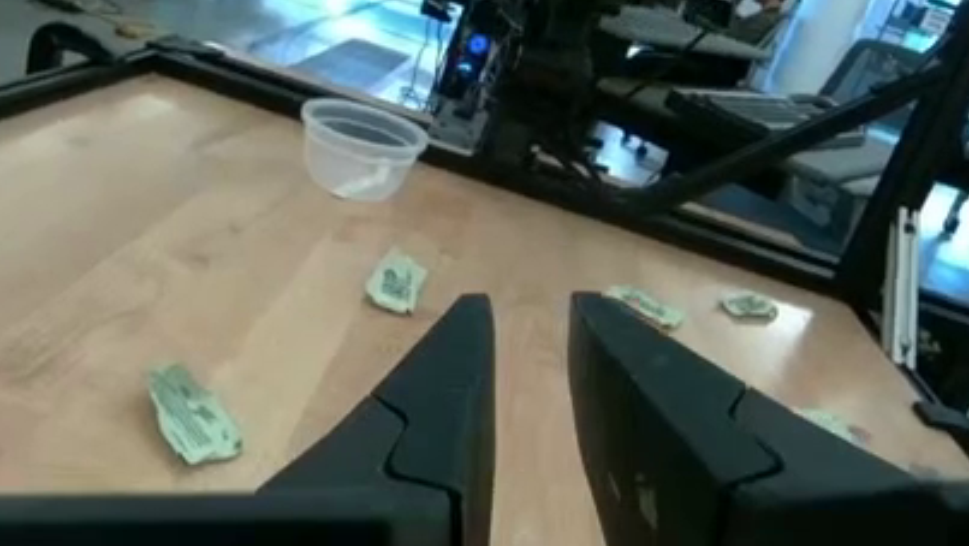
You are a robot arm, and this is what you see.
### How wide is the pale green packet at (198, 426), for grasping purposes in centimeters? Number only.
2.9

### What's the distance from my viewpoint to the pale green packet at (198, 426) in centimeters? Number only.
34.0

